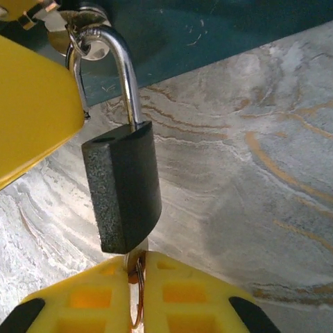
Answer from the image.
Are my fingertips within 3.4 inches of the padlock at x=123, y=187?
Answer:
Yep
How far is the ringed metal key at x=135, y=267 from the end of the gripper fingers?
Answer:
1.1 centimetres
